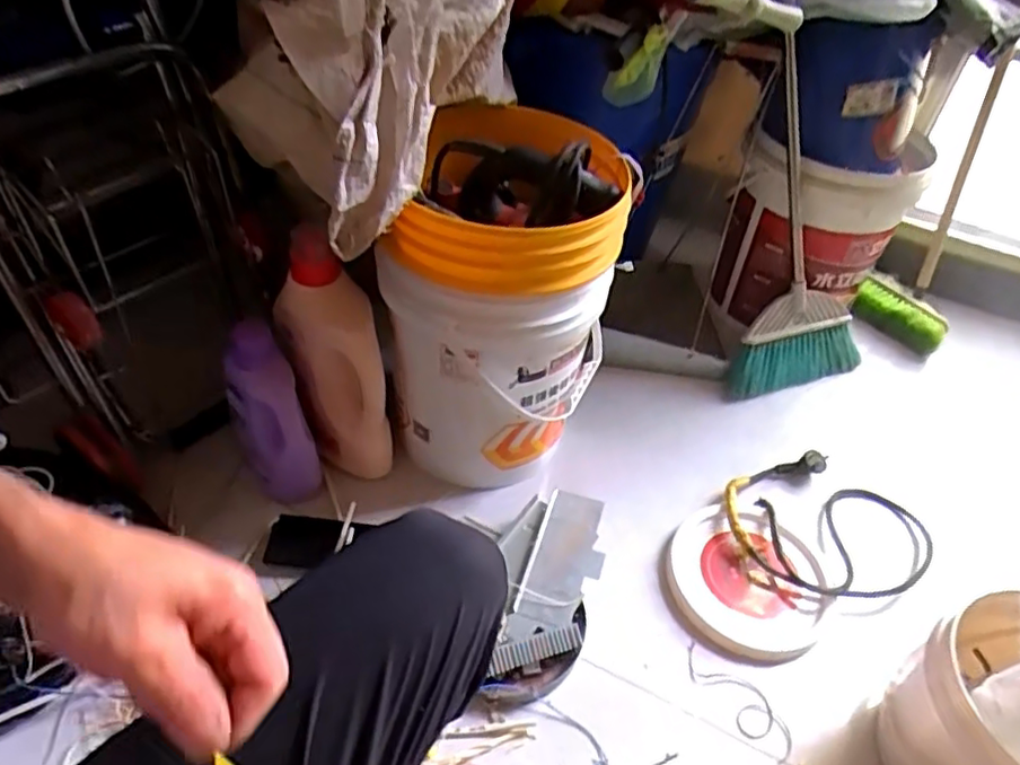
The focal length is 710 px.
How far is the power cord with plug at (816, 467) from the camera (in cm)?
105.3
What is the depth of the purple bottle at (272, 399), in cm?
97.1
